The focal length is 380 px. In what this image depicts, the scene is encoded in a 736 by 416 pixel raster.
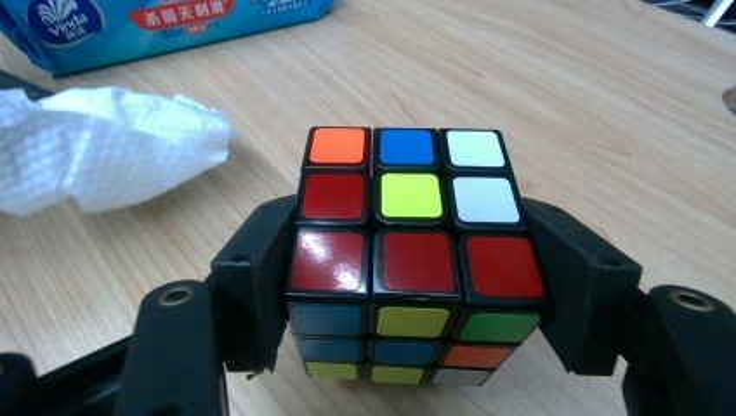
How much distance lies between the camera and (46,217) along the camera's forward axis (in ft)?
0.557

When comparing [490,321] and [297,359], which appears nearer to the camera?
[490,321]

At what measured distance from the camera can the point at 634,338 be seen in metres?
0.063

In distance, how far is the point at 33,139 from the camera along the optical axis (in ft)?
0.395

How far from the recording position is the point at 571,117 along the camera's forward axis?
0.221 meters

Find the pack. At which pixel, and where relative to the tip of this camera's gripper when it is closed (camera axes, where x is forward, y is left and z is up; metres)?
(164, 21), offset (0.115, 0.133, 0.123)

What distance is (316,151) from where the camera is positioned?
3.62 inches

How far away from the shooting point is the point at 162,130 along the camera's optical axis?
0.457 ft

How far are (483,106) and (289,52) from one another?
133 mm

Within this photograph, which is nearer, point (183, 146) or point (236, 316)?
point (236, 316)

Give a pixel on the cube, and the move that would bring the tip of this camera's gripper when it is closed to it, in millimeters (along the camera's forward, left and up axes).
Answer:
(408, 234), offset (-35, 0, 3)

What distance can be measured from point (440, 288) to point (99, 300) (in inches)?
5.64

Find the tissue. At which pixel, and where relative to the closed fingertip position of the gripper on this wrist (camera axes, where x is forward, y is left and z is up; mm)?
(105, 144), offset (17, 100, 31)

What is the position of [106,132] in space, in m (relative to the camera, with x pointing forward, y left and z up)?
(0.129, 0.090, 0.027)

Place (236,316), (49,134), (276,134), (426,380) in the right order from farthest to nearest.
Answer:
1. (276,134)
2. (49,134)
3. (426,380)
4. (236,316)

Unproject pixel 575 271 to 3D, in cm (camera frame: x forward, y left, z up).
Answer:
(6.6, -3.7, -1.1)

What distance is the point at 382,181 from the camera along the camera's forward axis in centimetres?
8.6

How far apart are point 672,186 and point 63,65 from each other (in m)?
0.344

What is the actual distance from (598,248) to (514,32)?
0.262 m

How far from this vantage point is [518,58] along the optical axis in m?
0.257
